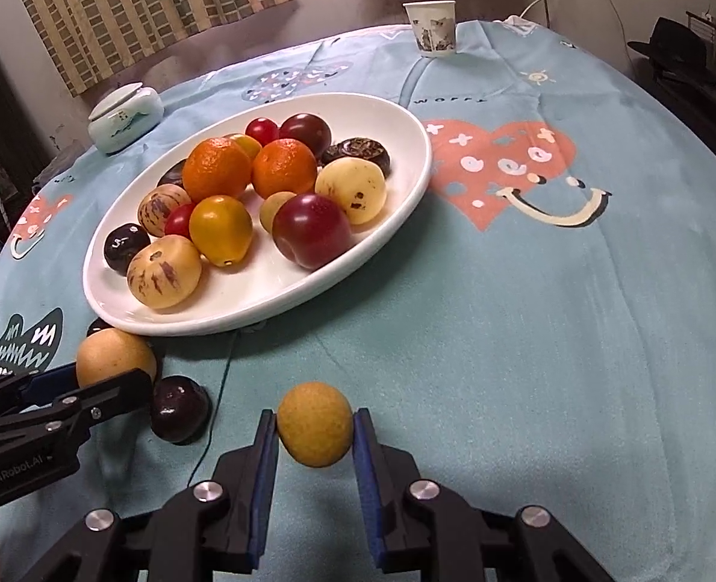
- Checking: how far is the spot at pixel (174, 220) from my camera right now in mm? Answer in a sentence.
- The spot at pixel (174, 220) has a depth from the camera of 215 millimetres.
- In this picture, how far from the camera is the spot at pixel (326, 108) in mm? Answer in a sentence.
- Along the camera's viewing axis, the spot at pixel (326, 108) is 296 millimetres out.
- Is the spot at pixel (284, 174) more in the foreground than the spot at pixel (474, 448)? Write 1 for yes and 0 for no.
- 0
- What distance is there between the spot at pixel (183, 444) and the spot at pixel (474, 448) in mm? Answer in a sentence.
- A string stretched from the spot at pixel (183, 444) to the spot at pixel (474, 448) would measure 129 millimetres.
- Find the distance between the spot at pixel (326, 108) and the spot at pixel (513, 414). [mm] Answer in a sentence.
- The spot at pixel (326, 108) and the spot at pixel (513, 414) are 278 millimetres apart.
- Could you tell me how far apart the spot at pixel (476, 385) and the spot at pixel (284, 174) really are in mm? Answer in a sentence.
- The Euclidean distance from the spot at pixel (476, 385) to the spot at pixel (284, 174) measures 164 millimetres.
